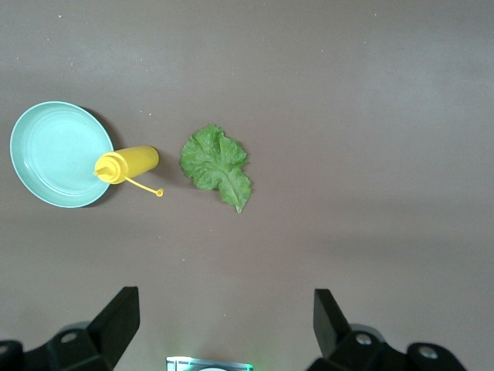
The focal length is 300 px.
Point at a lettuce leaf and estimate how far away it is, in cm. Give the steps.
Location: (217, 167)
Opposite edges: (187, 140), (251, 193)
Apparent size = √((251 - 187)² + (193 - 140)²) = 83 px
Real size ≈ 15.4 cm
Distance = focal length × real size / apparent size = 300 × 15.4 / 83 = 55.7 cm
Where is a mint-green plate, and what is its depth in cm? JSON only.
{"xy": [54, 154], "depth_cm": 57.3}
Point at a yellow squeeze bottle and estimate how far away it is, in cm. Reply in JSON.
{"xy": [127, 164], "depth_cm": 44.7}
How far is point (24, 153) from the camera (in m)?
0.566
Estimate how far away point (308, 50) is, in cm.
51.4
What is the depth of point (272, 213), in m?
0.581
